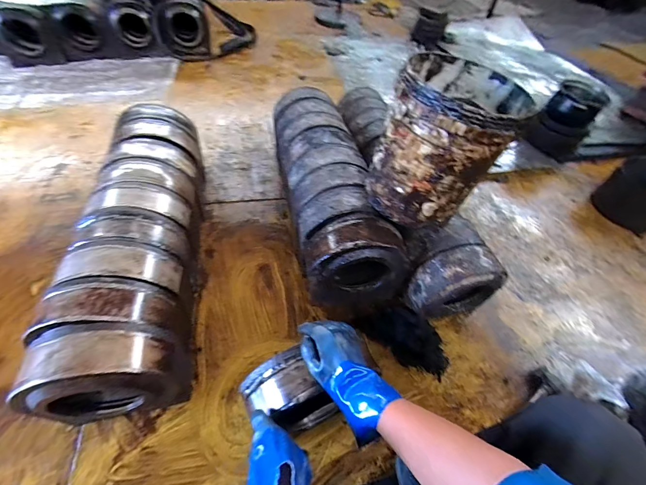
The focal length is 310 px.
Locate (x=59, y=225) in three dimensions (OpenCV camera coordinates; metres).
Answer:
(-0.956, -0.061, 1.129)

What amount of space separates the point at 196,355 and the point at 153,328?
0.777 feet

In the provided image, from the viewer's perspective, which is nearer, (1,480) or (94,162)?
(1,480)

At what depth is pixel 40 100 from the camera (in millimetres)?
1708

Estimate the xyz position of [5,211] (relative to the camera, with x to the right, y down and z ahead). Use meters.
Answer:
(-1.168, -0.113, 1.145)

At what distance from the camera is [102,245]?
74.0 cm

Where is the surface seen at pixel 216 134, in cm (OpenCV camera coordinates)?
(-53.6, -54.6, 156.8)

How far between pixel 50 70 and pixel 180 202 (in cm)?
185.3

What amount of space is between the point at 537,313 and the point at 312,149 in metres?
0.94

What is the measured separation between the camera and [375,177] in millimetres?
845

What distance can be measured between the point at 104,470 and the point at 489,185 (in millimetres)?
1682

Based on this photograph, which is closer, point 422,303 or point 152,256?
point 152,256

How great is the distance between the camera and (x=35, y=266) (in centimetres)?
101.7

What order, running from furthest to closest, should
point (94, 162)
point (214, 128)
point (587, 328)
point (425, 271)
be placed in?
point (214, 128), point (94, 162), point (587, 328), point (425, 271)

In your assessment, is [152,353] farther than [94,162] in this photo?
No

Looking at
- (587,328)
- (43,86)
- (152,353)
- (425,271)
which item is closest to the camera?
(152,353)

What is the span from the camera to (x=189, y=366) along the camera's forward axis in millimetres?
821

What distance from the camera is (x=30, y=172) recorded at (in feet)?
4.22

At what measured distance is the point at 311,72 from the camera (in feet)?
6.74

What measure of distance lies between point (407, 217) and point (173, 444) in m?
0.80

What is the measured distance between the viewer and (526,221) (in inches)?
52.48

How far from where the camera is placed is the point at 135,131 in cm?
105.3

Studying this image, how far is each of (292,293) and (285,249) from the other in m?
0.18
